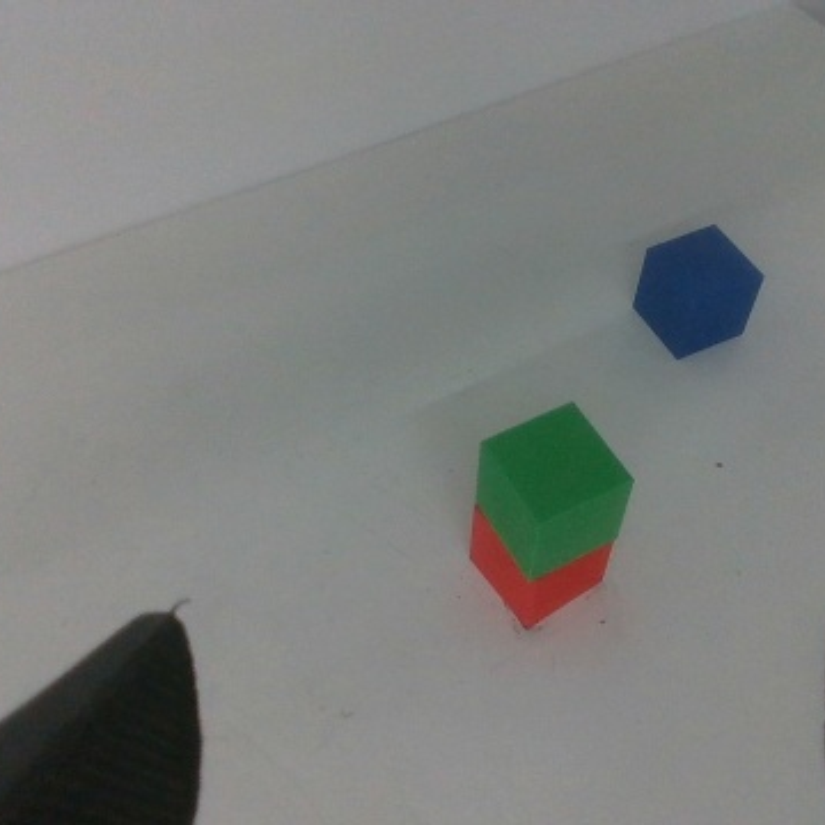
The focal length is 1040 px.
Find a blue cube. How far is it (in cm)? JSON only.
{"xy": [700, 283], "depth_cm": 61.0}
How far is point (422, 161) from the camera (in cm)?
74.9
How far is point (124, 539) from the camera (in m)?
0.54
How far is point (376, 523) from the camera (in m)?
0.56
